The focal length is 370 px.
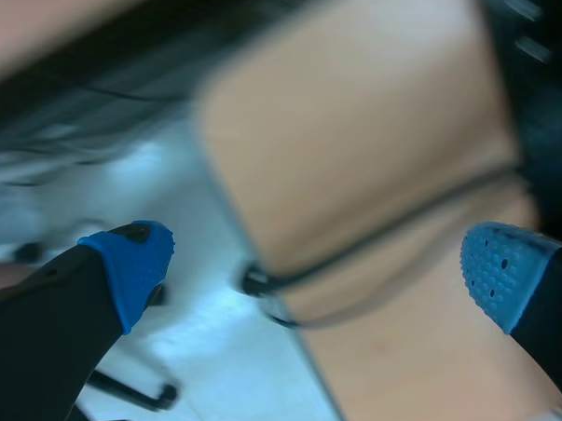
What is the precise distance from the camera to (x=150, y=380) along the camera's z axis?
1.069 metres

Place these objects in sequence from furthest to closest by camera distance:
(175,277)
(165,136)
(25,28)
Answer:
(175,277)
(165,136)
(25,28)

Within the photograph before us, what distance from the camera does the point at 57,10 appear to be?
9.26 inches

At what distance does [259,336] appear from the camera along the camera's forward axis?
3.338 feet

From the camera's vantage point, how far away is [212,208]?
3.100 feet

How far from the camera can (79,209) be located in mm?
947

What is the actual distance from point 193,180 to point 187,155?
0.064 metres

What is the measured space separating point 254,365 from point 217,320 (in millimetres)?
175

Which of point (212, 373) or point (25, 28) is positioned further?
point (212, 373)

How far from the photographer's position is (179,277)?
0.988 m

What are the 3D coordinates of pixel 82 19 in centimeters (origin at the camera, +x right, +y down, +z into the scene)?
(-12.9, -12.4, 24.0)

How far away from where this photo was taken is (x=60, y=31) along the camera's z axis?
0.242 meters

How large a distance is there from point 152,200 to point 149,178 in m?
0.058

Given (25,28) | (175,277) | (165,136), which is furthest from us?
(175,277)

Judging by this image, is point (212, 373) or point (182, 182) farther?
point (212, 373)

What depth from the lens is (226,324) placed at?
1.013 m

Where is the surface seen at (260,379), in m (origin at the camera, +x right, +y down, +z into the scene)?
(-0.060, 0.495, 1.052)

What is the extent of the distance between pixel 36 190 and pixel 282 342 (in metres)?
0.762

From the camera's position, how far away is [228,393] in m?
1.068

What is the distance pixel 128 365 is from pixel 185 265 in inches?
14.70

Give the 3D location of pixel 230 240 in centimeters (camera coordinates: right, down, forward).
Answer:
(-13.2, 8.0, 96.2)

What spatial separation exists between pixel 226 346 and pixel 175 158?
539mm
